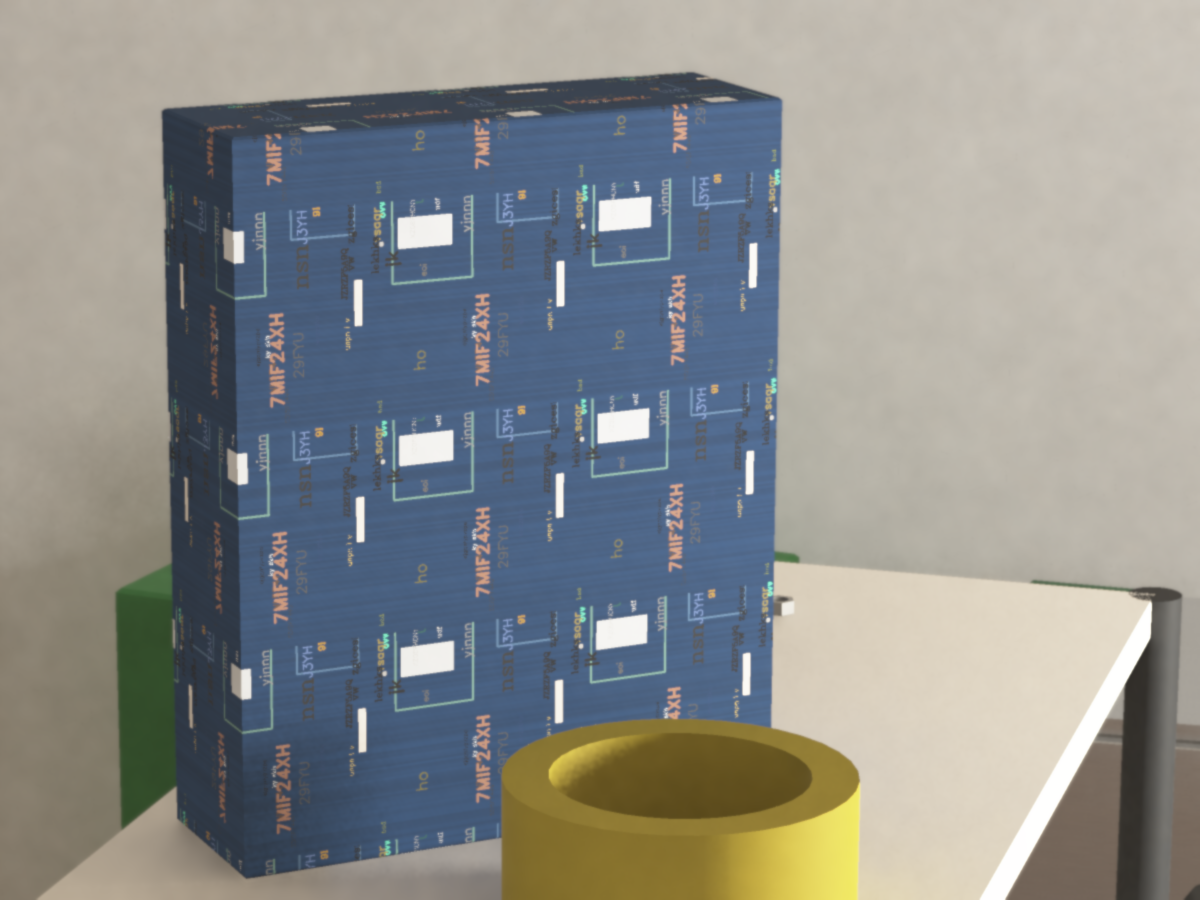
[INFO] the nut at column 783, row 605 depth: 1.44 m.
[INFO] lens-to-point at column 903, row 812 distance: 1.23 m.
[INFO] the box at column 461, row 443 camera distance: 1.16 m.
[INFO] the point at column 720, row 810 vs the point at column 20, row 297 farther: The point at column 20, row 297.
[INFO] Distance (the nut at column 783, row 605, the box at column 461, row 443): 0.30 m.
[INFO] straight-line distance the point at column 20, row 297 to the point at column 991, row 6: 1.05 m.
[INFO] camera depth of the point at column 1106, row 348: 3.73 m.
